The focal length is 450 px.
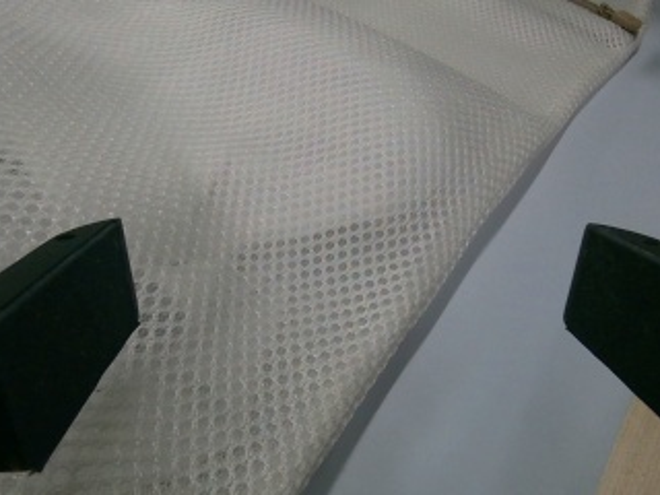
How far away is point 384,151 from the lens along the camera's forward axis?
0.174 meters

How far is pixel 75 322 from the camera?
74 millimetres

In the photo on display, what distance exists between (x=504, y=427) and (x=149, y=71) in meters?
0.192

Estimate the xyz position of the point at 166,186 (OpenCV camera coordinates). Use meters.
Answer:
(-0.057, -0.021, 0.155)

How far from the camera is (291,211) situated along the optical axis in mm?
158

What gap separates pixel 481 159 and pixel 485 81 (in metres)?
0.074

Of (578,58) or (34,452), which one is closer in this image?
(34,452)

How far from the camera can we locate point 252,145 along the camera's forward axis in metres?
0.174

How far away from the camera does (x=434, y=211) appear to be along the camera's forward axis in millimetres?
166

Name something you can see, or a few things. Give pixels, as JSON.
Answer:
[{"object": "mesh", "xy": [295, 207]}]

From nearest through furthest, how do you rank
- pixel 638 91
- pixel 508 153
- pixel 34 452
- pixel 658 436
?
pixel 34 452 < pixel 658 436 < pixel 508 153 < pixel 638 91

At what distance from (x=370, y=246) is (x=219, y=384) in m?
0.066

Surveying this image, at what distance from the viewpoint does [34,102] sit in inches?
6.38

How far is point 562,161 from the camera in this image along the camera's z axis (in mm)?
214

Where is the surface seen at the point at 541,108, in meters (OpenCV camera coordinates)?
(0.106, -0.070, 0.227)

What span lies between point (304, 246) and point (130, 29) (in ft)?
0.451

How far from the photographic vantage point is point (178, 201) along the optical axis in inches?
6.01

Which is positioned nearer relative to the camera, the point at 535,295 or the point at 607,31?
the point at 535,295
